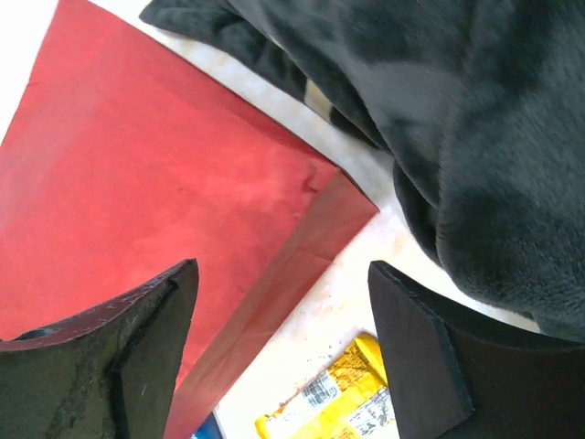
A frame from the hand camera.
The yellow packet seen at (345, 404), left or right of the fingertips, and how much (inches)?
Right 1.7 in
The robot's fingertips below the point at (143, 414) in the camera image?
No
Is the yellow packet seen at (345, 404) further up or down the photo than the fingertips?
Down
